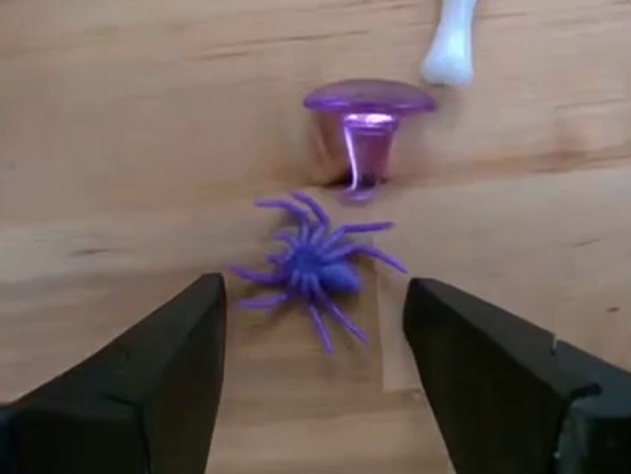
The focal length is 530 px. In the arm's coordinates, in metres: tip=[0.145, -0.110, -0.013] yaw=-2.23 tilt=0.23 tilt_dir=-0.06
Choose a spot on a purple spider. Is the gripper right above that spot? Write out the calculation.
Purple spider: at (312, 265)
Going straight down, the gripper lands at: (326, 293)
Offset right in the picture: about -0.003 m
Offset up in the picture: about 0.007 m
Picture right, in the arm's axes = (cos(yaw), sin(yaw)) = (cos(-2.23), sin(-2.23)) = (-0.612, -0.790)
Picture up, in the arm's axes = (-sin(yaw), cos(yaw)) = (0.790, -0.612)
Move = offset right * picture right + offset up * picture up = -0.003 * (-0.612, -0.790) + 0.007 * (0.790, -0.612) = (0.007, -0.002) m
New position = tip + move = (0.145, -0.110) + (0.007, -0.002) = (0.152, -0.112) m
Distance to move = sqrt(0.007^2 + (-0.002)^2) = 0.007 m
Lined up (within 0.02 m)? 0.007 < 0.02, so yes
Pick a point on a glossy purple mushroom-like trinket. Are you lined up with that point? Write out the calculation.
Glossy purple mushroom-like trinket: at (364, 119)
Going straight down, the gripper lands at: (326, 293)
Offset right in the picture: about 0.006 m
Offset up in the picture: about 0.036 m
Picture right, in the arm's axes = (cos(yaw), sin(yaw)) = (cos(-2.23), sin(-2.23)) = (-0.612, -0.790)
Picture up, in the arm's axes = (-sin(yaw), cos(yaw)) = (0.790, -0.612)
Move = offset right * picture right + offset up * picture up = 0.006 * (-0.612, -0.790) + 0.036 * (0.790, -0.612) = (0.025, -0.027) m
New position = tip + move = (0.145, -0.110) + (0.025, -0.027) = (0.170, -0.137) m
Distance to move = sqrt(0.025^2 + (-0.027)^2) = 0.037 m
Lined up (within 0.02 m)? 0.037 >= 0.02, so no
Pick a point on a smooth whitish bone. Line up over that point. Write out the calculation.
Smooth whitish bone: at (459, 12)
Going straight down, the gripper lands at: (326, 293)
Offset right in the picture: about 0.023 m
Offset up in the picture: about 0.055 m
Picture right, in the arm's axes = (cos(yaw), sin(yaw)) = (cos(-2.23), sin(-2.23)) = (-0.612, -0.790)
Picture up, in the arm's axes = (-sin(yaw), cos(yaw)) = (0.790, -0.612)
Move = offset right * picture right + offset up * picture up = 0.023 * (-0.612, -0.790) + 0.055 * (0.790, -0.612) = (0.029, -0.052) m
New position = tip + move = (0.145, -0.110) + (0.029, -0.052) = (0.174, -0.162) m
Distance to move = sqrt(0.029^2 + (-0.052)^2) = 0.060 m
Lined up before the move (within 0.02 m)? 0.060 >= 0.02, so no
